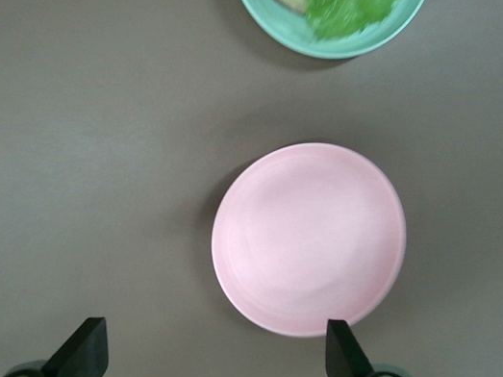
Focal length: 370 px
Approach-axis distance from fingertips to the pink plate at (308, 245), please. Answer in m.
About 0.237 m, forward only.

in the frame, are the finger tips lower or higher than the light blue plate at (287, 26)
The finger tips are lower in the frame.

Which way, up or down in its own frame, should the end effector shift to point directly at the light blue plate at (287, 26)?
Move up.

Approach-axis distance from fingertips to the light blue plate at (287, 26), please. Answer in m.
About 0.213 m, forward only.

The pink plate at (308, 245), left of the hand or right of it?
Right, as far as I can tell.

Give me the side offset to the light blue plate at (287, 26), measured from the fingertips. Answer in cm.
Just about 5.6 cm to the right.

